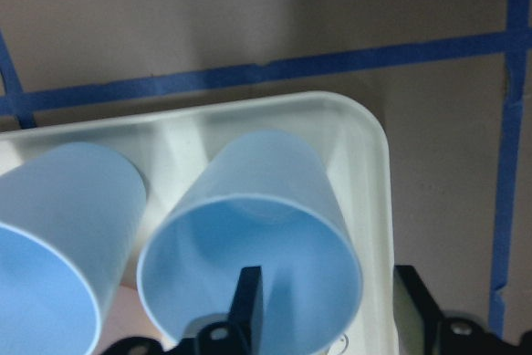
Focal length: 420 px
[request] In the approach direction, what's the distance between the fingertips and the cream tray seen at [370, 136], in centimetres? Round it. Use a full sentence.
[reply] Ignoring sideways offset, the cream tray seen at [370, 136] is ahead of the fingertips along the gripper's axis by 5 cm.
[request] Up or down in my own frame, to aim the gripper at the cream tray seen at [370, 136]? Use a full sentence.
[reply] For pointing at the cream tray seen at [370, 136], the required vertical shift in the tool frame is up.
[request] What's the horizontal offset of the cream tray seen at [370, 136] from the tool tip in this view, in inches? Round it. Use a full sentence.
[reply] Centering the tool tip on the cream tray seen at [370, 136] calls for a sideways translation of 1 in right.
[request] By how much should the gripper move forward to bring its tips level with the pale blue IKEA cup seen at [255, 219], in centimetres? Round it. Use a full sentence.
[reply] The gripper's remaining advance to be level with the pale blue IKEA cup seen at [255, 219] is 6 cm.
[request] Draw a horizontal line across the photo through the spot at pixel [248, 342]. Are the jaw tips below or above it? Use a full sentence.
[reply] The jaw tips appear above the spot at pixel [248, 342] in the photo.
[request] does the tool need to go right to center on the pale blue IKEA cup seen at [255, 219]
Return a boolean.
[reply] false
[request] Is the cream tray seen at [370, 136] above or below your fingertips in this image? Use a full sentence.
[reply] The cream tray seen at [370, 136] appears above the fingertips in the image.
